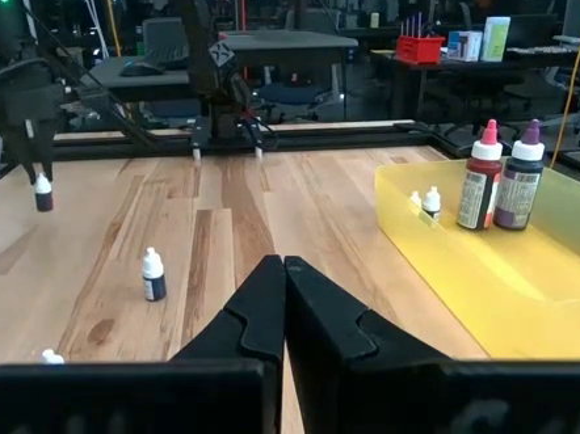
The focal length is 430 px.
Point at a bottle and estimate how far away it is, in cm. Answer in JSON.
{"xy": [522, 169], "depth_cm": 44.3}
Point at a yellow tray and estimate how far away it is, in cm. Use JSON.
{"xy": [546, 287], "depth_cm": 37.3}
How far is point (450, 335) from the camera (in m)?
0.309
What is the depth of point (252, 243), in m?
0.436
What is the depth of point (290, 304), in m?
0.085
